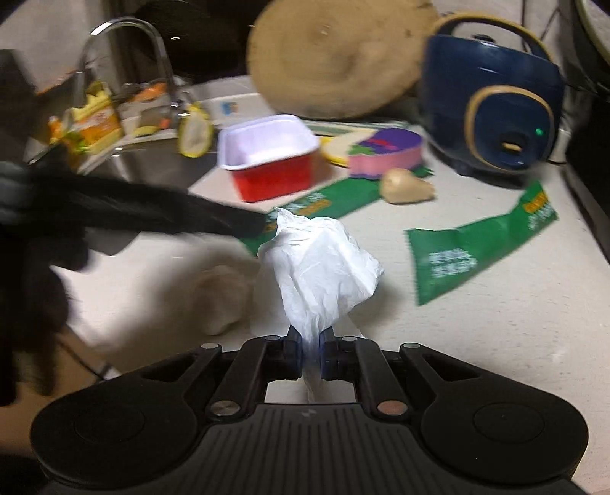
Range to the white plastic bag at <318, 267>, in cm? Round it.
It's about 15 cm away.
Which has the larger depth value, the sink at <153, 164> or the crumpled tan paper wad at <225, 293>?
The sink is the farther one.
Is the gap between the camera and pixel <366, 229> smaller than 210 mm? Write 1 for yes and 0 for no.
0
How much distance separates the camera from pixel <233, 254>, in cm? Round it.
27 cm, roughly.
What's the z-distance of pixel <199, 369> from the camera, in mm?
Around 70 mm.
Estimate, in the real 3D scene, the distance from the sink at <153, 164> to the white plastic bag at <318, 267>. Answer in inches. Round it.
Roughly 30 in in a straight line.
